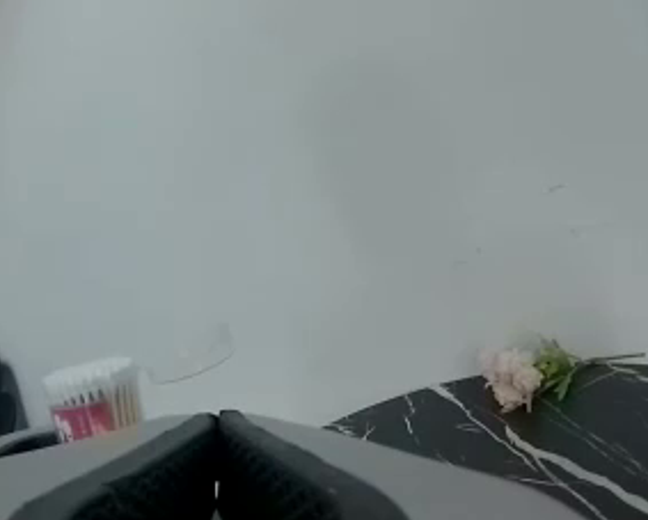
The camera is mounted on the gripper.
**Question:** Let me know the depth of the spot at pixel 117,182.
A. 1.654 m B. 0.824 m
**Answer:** B

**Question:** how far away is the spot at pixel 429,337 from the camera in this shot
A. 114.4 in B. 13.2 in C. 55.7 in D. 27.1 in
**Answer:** D

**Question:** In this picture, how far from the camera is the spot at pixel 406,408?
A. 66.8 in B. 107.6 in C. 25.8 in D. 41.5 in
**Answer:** C

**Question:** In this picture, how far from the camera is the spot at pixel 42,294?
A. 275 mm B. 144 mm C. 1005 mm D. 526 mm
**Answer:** C

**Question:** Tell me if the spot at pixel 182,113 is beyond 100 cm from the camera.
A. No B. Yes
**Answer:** A

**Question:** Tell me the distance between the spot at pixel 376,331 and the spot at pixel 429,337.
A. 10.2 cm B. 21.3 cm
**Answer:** A

